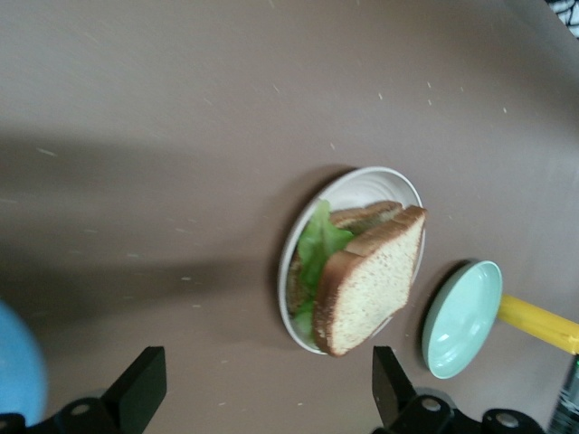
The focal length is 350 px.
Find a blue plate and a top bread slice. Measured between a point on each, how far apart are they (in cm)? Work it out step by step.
Blue plate: at (461, 316), depth ≈ 57.9 cm
Top bread slice: at (365, 285), depth ≈ 29.3 cm
Gap in the image plane ≈ 24.5 cm
Depth gap = 57.9 - 29.3 = 28.6 cm
Total distance = √(gap in the image plane² + depth gap²) = √(24.5² + 28.6²) = 37.7 cm
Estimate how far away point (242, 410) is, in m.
0.35
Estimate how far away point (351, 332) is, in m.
0.30
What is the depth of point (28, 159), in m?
0.20
